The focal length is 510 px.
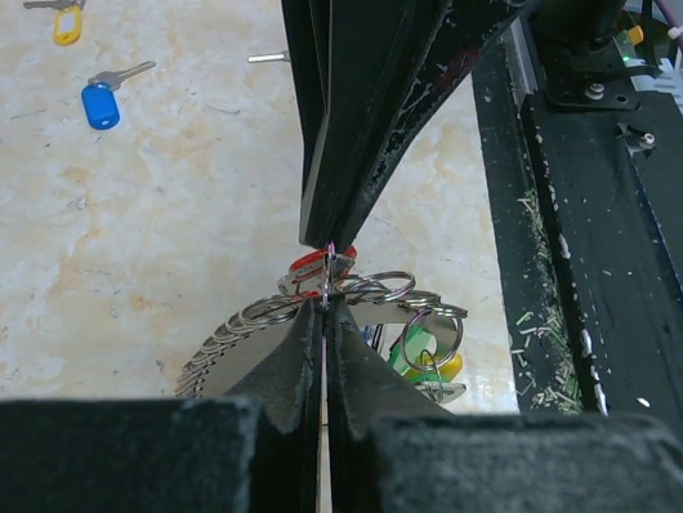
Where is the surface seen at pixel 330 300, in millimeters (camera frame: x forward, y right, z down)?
(150, -3, 13)

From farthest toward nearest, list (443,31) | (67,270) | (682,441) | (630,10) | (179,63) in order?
(630,10) > (179,63) > (67,270) > (682,441) > (443,31)

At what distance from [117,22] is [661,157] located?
1.450 feet

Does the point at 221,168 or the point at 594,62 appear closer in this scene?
the point at 221,168

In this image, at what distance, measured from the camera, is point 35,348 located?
26.1 cm

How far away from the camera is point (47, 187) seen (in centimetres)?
32.0

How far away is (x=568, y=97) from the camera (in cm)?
38.0

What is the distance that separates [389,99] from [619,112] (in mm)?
345

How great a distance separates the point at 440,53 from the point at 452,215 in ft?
0.77

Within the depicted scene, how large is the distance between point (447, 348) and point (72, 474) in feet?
0.50

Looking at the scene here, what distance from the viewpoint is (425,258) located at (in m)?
0.31

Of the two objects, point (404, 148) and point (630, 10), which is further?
point (630, 10)

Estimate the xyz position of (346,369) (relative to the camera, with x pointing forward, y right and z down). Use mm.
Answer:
(95, 1, 21)

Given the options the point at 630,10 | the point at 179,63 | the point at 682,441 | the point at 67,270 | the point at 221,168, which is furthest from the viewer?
the point at 630,10

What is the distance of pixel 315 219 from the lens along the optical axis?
129mm

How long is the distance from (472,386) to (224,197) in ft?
0.62

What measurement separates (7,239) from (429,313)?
0.27 meters

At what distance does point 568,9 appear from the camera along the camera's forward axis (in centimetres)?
39.3

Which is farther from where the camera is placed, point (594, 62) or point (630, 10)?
point (630, 10)

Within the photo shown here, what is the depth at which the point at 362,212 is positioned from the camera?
0.413 feet

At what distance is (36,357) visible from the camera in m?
0.26

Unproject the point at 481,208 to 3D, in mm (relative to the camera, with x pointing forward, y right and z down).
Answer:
(330, 91, -32)

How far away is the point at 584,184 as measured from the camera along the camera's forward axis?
1.126 ft
